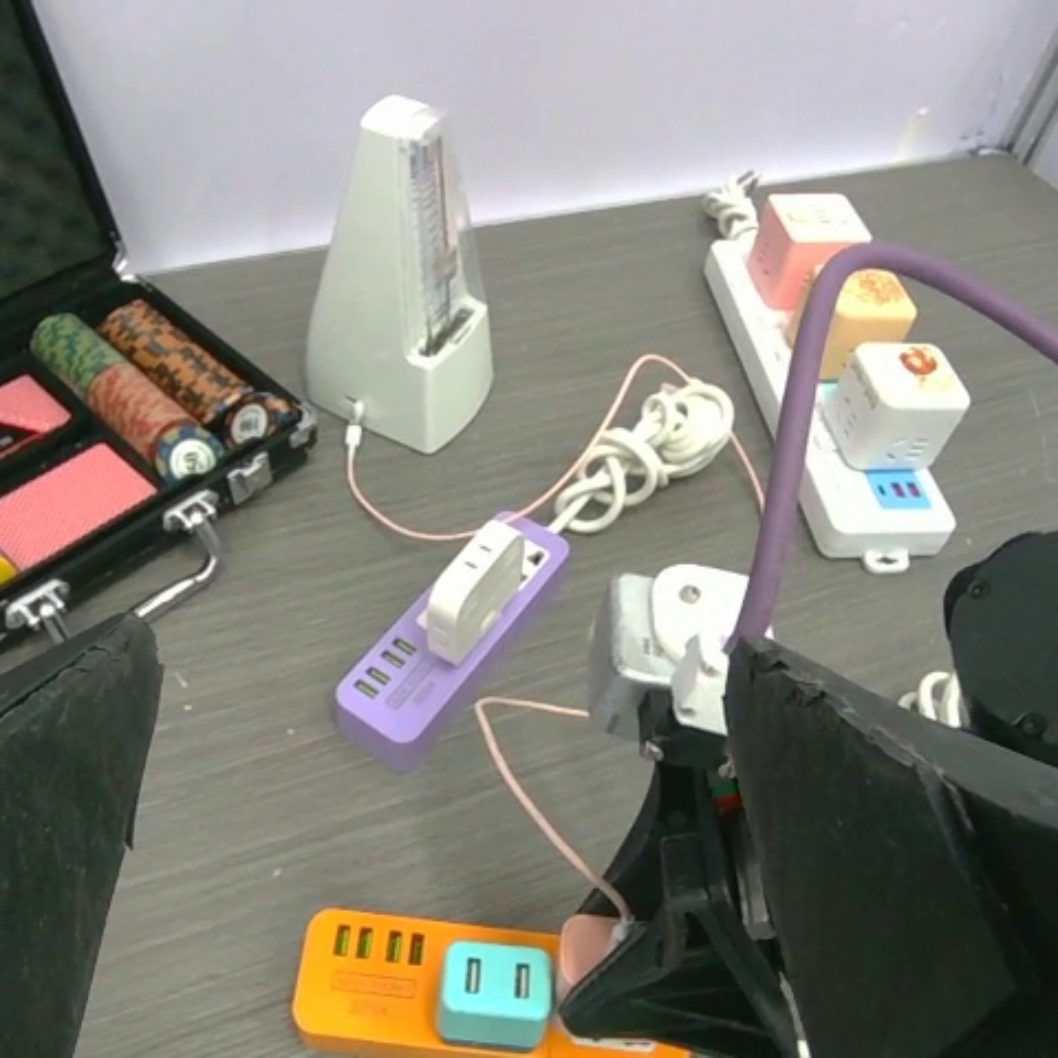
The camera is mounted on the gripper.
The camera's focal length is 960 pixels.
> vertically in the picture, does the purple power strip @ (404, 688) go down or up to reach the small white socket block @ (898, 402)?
up
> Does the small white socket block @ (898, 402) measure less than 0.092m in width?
yes
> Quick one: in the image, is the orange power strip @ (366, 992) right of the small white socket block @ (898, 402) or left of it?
left
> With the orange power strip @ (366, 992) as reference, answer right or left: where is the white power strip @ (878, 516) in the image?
right
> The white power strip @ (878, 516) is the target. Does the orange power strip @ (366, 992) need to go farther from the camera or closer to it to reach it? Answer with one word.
farther
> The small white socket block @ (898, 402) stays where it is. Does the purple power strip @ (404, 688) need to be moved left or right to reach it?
right
